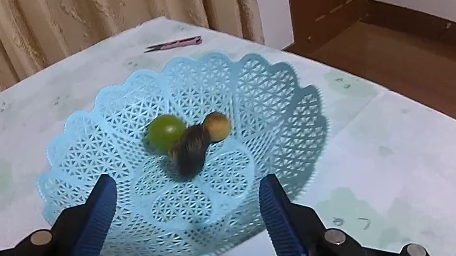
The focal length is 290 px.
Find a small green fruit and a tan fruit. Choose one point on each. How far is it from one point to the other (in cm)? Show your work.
Small green fruit: pixel (165, 130), depth ≈ 24.4 cm
Tan fruit: pixel (218, 125), depth ≈ 24.8 cm
Offset in the image plane ≈ 4.5 cm
Depth offset = 24.8 - 24.4 = 0.4 cm
Straight-line distance = √(offset in the image plane² + depth offset²) = √(4.5² + 0.4²) = 4.5 cm
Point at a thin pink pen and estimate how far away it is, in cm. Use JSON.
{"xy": [174, 43], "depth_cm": 48.4}
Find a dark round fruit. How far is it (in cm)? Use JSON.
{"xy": [191, 150], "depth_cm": 21.6}
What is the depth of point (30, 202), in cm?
25.7
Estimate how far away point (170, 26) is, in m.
0.57
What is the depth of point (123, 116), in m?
0.28
